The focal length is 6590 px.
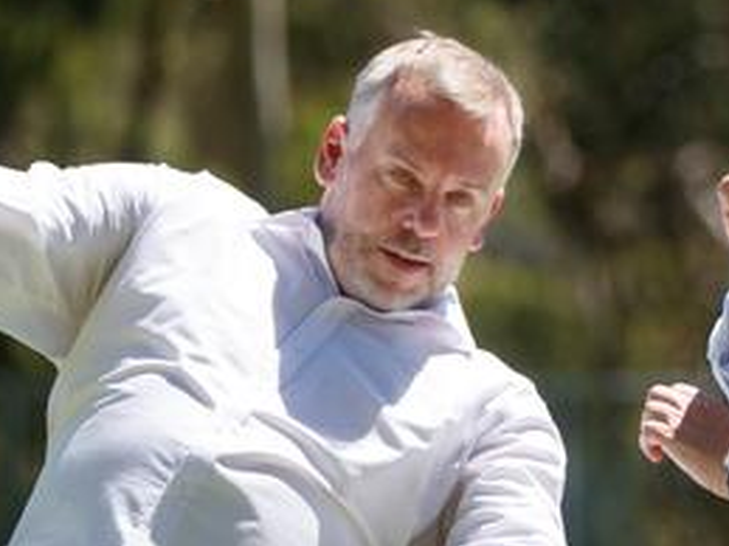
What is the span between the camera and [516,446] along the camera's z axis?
1038 centimetres

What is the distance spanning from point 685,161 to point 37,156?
18.9 ft

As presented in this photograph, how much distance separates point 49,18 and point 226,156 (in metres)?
4.57

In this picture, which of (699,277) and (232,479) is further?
(699,277)

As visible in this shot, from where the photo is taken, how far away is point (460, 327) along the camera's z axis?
35.2 feet

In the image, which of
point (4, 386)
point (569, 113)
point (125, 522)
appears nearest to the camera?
point (125, 522)

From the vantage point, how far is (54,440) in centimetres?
1041

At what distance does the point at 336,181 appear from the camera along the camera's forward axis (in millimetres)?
10721

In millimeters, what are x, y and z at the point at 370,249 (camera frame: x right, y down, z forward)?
(9, -38, 10518)

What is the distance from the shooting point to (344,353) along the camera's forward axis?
10.4 m

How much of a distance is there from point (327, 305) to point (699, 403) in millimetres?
612

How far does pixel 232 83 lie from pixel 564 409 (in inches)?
567

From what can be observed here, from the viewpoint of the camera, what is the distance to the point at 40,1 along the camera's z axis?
42629 millimetres

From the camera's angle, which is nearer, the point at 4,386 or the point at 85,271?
the point at 85,271

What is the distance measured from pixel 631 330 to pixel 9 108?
8.77 m

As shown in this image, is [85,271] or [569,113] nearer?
[85,271]

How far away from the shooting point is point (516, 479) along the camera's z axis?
10266 millimetres

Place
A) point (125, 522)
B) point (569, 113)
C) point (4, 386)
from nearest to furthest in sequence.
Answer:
1. point (125, 522)
2. point (4, 386)
3. point (569, 113)

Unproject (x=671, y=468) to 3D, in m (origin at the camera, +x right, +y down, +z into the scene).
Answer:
(1.72, 1.10, 36.95)

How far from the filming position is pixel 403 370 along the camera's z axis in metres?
10.4

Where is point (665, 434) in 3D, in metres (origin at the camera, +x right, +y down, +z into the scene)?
(0.47, 0.25, 10.28)

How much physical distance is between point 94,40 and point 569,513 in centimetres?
1726

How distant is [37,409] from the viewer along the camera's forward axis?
36.0 metres
